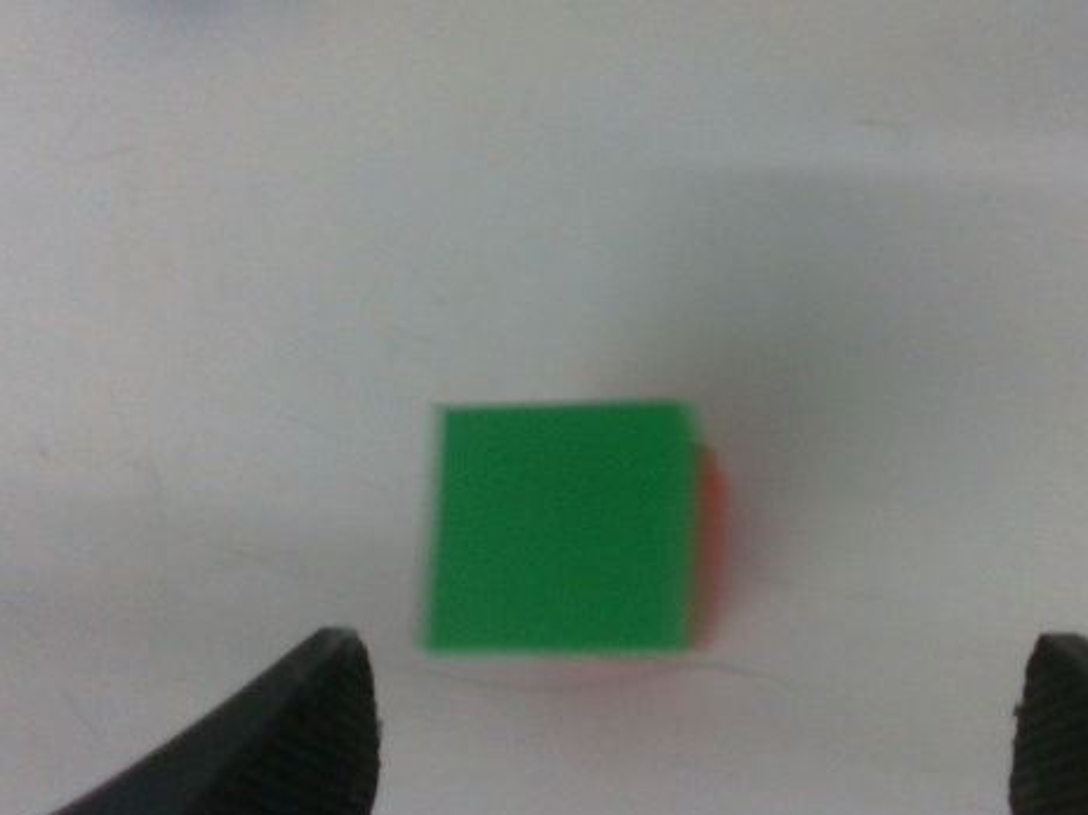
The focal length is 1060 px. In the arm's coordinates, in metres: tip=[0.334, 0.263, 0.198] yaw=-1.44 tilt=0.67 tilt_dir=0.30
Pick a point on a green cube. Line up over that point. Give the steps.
Green cube: at (561, 557)
Spot straight below the gripper: (747, 745)
Gap right in the picture ≈ -0.030 m
Gap up in the picture ≈ 0.032 m
Picture right, in the arm's axes = (cos(yaw), sin(yaw)) = (cos(-1.44), sin(-1.44)) = (0.130, -0.991)
Picture up, in the arm's axes = (-sin(yaw), cos(yaw)) = (0.991, 0.130)
Move = gap right · picture right + gap up · picture up = -0.030 · (0.130, -0.991) + 0.032 · (0.991, 0.130) = (0.028, 0.034) m
Goal = tip + move = (0.334, 0.263) + (0.028, 0.034) = (0.362, 0.297) m
Length of the move = √(0.028² + 0.034²) = 0.044 m
Lined up before the move (within 0.02 m)? 0.044 ≥ 0.02, so no
